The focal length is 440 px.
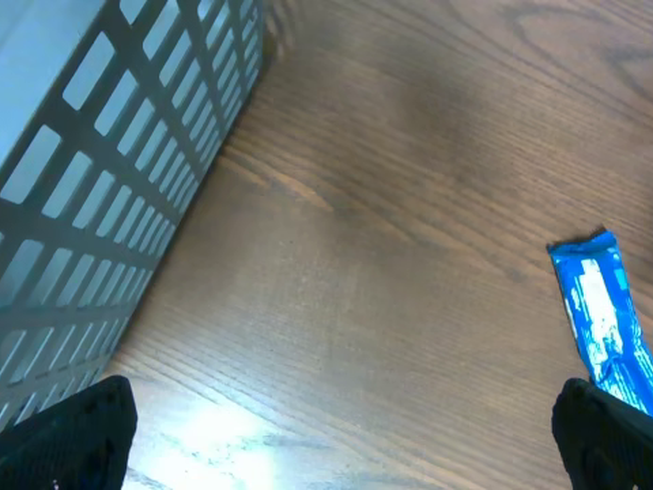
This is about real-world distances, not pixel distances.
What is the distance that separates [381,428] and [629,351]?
225 mm

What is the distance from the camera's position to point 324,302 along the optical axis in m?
0.369

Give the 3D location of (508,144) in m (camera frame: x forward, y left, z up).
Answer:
(0.401, -0.168, 0.092)

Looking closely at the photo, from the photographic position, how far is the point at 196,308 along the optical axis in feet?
1.186

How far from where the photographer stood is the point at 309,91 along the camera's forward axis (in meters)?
0.396

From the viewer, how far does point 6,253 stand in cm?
16.0

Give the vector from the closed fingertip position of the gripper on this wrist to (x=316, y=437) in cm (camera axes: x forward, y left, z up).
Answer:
(25.7, 1.0, -12.0)

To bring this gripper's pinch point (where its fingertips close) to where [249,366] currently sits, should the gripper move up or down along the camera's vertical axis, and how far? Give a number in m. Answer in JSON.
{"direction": "down", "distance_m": 0.064}

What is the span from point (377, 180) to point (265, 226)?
0.105m

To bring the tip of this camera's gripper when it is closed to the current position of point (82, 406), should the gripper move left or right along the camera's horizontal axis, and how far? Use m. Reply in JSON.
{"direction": "left", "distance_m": 0.047}

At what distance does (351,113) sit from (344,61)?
0.051m

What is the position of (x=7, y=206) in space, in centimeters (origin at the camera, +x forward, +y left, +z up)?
(14.8, 10.5, 1.3)

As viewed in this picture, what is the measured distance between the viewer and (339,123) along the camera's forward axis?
0.393 meters

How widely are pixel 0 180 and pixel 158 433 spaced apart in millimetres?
270

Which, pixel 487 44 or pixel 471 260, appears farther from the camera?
pixel 487 44

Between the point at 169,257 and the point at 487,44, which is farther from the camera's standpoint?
the point at 487,44

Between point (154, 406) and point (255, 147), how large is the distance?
22.5cm

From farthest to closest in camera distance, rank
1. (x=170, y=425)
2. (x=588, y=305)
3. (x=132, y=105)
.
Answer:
1. (x=588, y=305)
2. (x=170, y=425)
3. (x=132, y=105)

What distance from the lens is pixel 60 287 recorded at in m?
0.215

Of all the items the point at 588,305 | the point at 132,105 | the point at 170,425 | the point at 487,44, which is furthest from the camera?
the point at 487,44

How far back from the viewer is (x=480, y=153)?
398mm

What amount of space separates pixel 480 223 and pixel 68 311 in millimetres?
317

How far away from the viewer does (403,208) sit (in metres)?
0.385

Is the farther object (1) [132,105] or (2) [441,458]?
(2) [441,458]

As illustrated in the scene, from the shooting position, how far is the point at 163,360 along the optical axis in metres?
0.354

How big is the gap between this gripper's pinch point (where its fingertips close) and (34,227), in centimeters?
14.2

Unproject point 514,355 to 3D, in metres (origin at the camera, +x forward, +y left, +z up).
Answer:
(0.373, -0.162, -0.095)
